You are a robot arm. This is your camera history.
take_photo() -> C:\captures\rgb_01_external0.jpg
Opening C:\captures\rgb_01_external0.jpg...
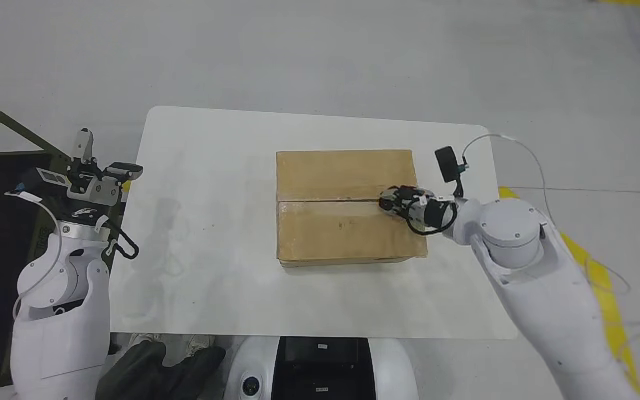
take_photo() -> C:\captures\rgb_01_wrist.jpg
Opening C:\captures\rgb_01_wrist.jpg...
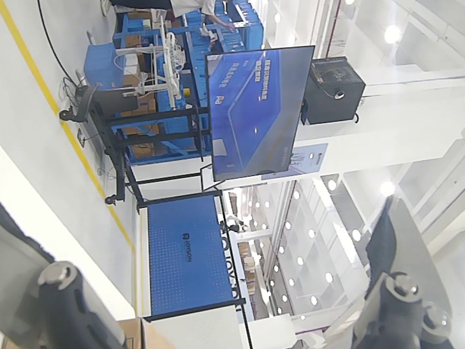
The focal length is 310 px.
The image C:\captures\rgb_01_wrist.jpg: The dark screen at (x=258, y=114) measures 0.79 m across.
